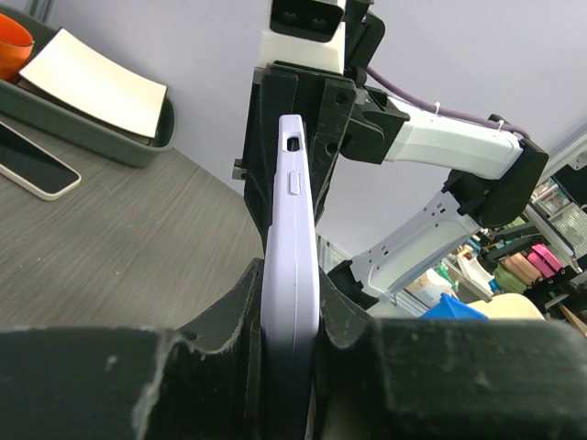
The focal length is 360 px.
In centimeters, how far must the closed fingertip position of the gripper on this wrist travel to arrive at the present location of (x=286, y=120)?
7.0

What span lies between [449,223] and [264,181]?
1.120ft

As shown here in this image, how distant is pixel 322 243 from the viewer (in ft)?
3.030

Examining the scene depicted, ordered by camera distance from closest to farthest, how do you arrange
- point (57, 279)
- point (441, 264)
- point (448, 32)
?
1. point (57, 279)
2. point (448, 32)
3. point (441, 264)

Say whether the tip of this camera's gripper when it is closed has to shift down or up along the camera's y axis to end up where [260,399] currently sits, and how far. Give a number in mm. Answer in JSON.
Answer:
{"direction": "down", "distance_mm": 20}

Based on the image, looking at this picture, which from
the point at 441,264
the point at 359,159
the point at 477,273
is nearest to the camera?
the point at 359,159

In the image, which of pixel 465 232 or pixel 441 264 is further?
pixel 441 264

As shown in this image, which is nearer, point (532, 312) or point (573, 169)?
point (573, 169)

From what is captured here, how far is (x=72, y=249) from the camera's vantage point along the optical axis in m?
0.466

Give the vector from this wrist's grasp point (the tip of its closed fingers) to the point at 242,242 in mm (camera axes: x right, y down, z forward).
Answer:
(-99, 22, 564)

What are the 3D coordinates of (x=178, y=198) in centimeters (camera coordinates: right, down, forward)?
(-21.9, -4.4, 67.9)

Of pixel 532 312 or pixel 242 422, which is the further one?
pixel 532 312

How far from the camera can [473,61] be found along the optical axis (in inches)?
27.33

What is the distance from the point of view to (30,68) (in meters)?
0.559

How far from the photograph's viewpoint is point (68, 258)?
1.490 ft

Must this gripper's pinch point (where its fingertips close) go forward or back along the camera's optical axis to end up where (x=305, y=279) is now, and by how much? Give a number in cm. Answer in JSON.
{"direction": "back", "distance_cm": 6.3}

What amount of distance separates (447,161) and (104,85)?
2.004ft

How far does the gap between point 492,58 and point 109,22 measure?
767mm

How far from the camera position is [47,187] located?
0.496m

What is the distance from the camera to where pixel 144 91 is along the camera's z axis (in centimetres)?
72.7

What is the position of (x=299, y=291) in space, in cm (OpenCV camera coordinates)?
(0.1, 1.6, 8.4)

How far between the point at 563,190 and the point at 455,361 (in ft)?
3.391

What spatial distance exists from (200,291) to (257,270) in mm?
460

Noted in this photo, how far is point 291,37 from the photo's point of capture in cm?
23.4

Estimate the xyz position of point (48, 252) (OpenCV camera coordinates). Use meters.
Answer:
(-0.305, 0.038, 0.441)

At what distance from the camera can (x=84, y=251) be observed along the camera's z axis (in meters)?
0.475

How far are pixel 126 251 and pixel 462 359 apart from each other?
550mm
